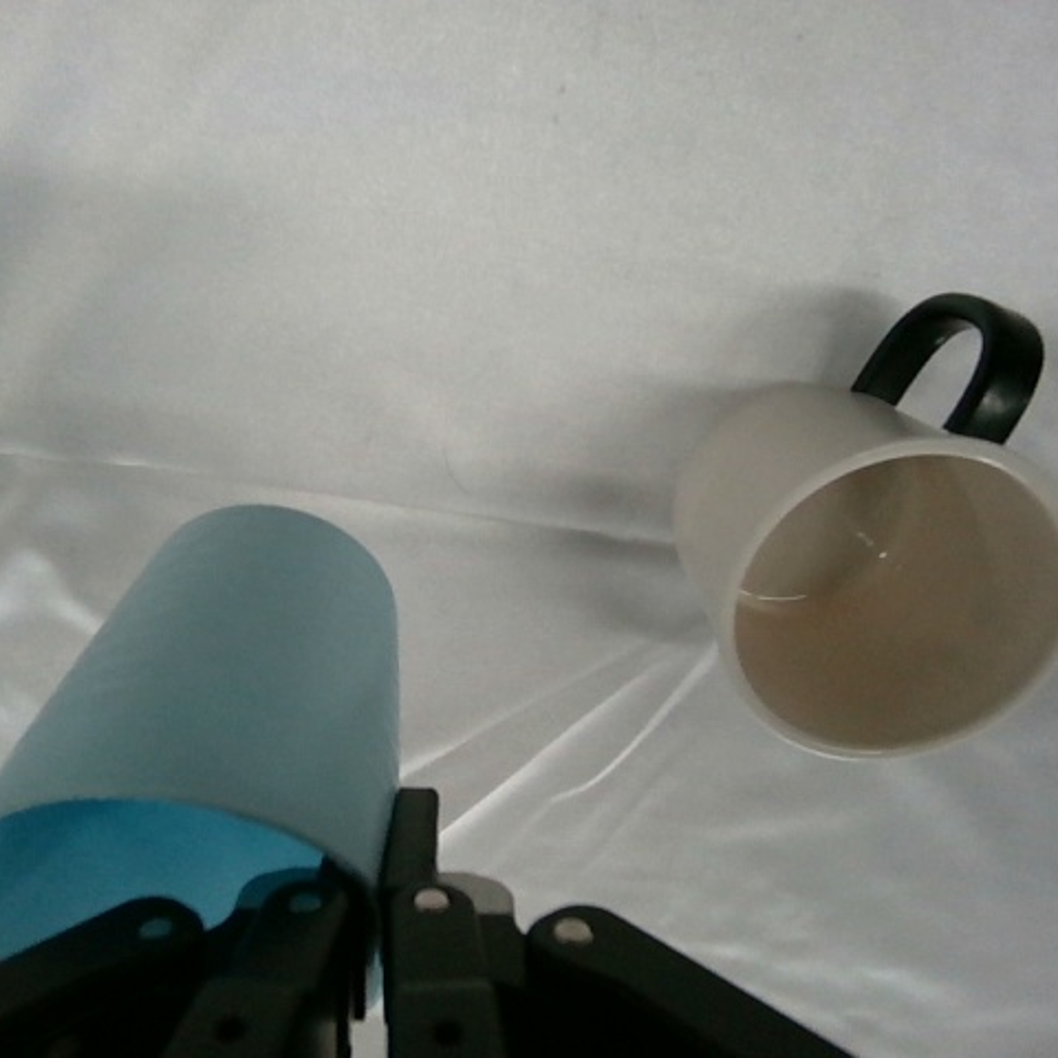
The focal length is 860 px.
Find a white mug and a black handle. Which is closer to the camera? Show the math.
White mug: pixel (880, 560), depth ≈ 29.7 cm
Black handle: pixel (997, 395), depth ≈ 21.3 cm
Depths: 21.3 < 29.7
Closer to the camera: black handle
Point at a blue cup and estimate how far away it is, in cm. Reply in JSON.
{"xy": [208, 754], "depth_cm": 12.0}
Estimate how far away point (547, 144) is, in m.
0.262
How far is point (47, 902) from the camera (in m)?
0.156
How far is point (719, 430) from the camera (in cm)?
28.8
